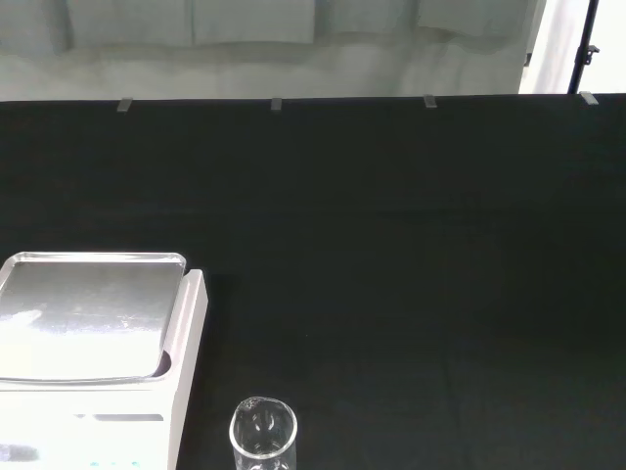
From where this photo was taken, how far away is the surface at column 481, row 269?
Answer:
28.2 inches
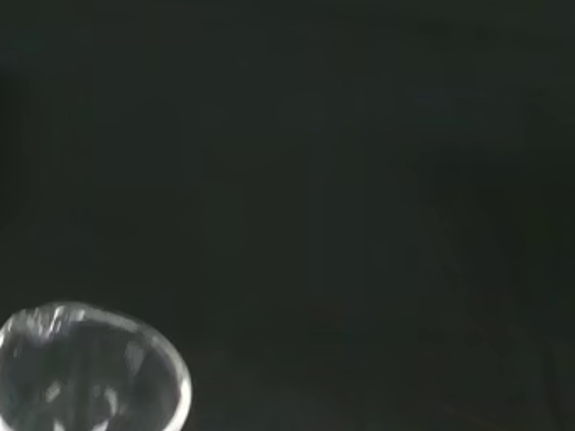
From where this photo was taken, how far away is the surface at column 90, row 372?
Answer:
11.1 inches
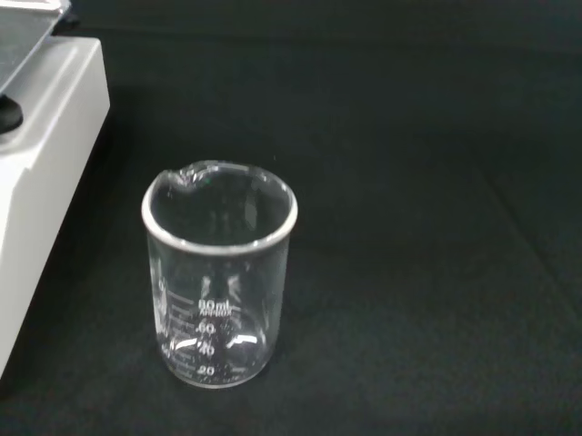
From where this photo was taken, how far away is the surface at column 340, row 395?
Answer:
8.8 inches
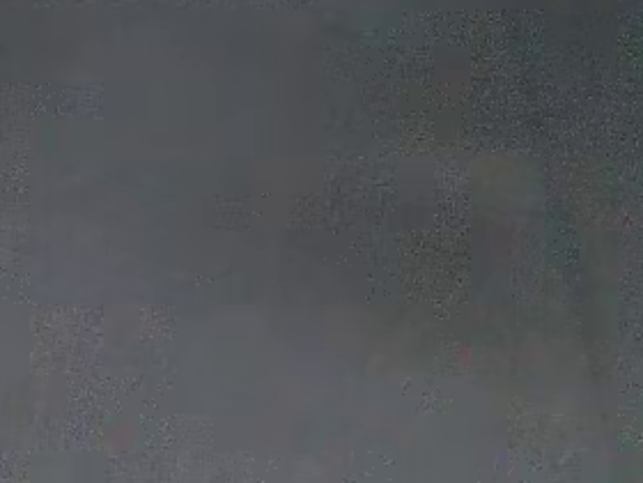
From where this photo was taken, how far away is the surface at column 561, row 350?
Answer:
12.3 inches
